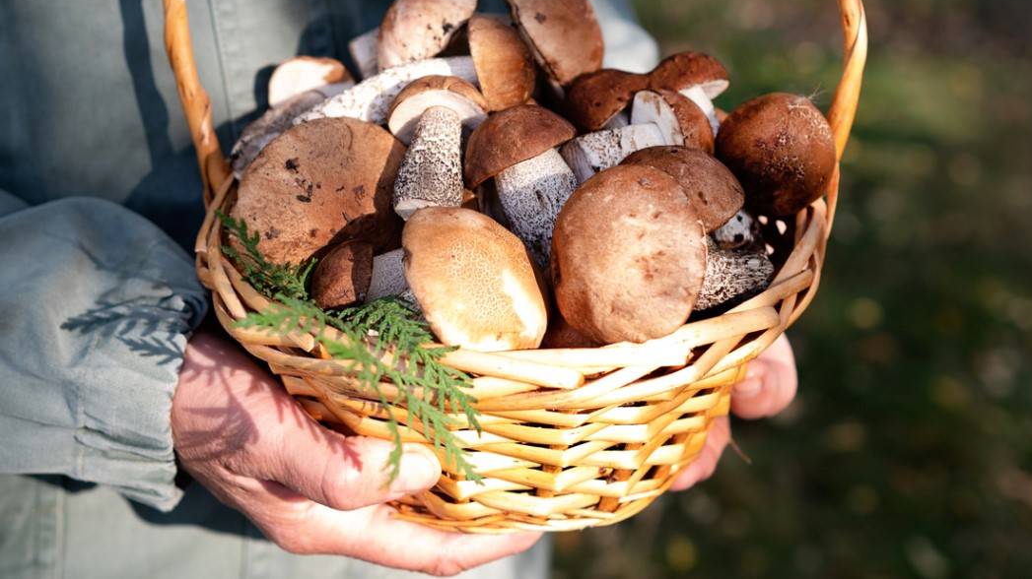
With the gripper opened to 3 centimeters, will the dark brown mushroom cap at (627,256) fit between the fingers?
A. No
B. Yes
A
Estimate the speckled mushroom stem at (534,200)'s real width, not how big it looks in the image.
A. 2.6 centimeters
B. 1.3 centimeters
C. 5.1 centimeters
A
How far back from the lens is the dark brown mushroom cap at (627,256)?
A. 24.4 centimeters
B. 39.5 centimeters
B
